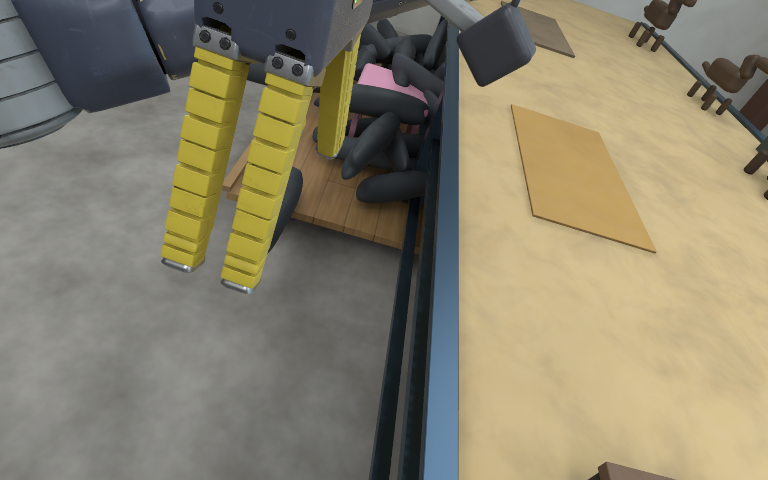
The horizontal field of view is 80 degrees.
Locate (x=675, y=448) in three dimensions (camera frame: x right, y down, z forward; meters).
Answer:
(0.481, 0.344, 0.757)

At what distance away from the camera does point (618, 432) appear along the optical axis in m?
0.749

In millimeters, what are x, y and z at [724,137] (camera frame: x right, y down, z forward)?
(1515, -456, 2042)

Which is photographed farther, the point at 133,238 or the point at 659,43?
the point at 659,43

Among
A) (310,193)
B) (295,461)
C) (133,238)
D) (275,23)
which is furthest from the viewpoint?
(310,193)

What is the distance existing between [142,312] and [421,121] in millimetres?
1478

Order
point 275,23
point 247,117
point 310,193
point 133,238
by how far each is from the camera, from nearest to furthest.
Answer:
1. point 275,23
2. point 133,238
3. point 310,193
4. point 247,117

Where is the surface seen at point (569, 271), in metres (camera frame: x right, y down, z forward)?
(0.415, 0.070, 1.027)

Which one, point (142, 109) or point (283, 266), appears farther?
point (142, 109)

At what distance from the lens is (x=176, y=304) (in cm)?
170.9

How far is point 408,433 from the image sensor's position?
1.014 m

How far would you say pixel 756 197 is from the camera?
163.6 cm

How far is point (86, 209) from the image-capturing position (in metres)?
1.918

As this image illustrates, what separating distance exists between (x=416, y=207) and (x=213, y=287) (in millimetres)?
966

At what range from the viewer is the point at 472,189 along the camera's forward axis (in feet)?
3.824

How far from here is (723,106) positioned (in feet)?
7.358

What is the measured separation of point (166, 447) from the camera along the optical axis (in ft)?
4.451

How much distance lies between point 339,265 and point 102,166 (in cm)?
119.4

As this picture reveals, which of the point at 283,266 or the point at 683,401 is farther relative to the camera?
the point at 283,266

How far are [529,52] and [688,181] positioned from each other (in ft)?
5.623

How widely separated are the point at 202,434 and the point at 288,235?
953mm

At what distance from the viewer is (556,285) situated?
0.979 m

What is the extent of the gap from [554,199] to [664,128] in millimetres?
1052
